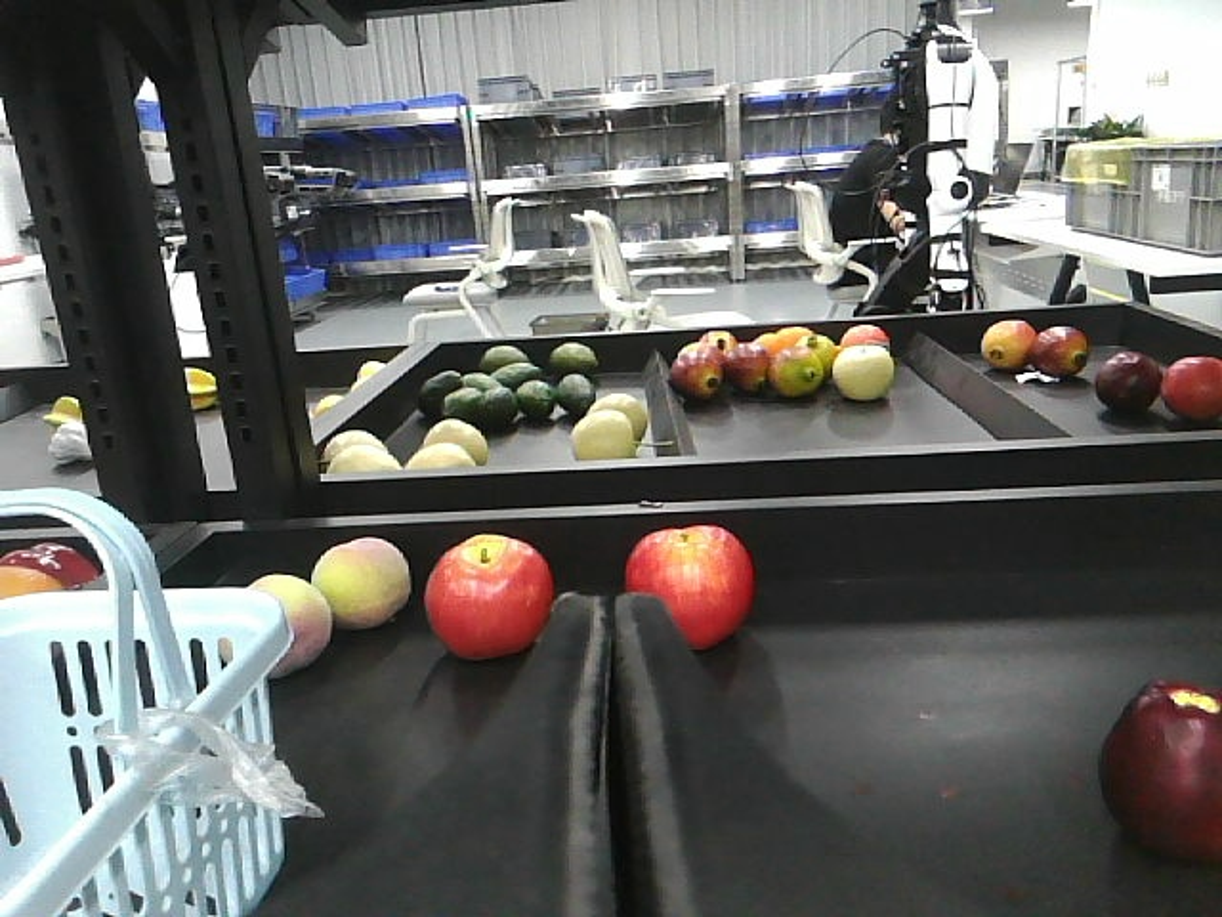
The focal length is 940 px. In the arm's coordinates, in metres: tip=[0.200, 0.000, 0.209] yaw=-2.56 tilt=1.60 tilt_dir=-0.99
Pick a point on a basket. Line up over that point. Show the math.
Basket: at (100, 841)
Spot straight below the gripper: below the image
Offset right in the image ≈ -0.185 m
Offset up in the image ≈ 0.170 m
Image right, in the arm's axes = (cos(yaw), sin(yaw)) = (cos(-2.56), sin(-2.56)) = (-0.836, -0.549)
Image up, in the arm's axes = (-sin(yaw), cos(yaw)) = (0.549, -0.836)
Move = offset right × image right + offset up × image up = -0.185 × (-0.836, -0.549) + 0.170 × (0.549, -0.836) = (0.248, -0.041) m
New position = tip + move = (0.200, 0.000) + (0.248, -0.041) = (0.448, -0.041) m
Distance to move = √(0.248² + (-0.041)²) = 0.251 m
Lined up before the move (within 0.02 m)? 0.251 ≥ 0.02, so no
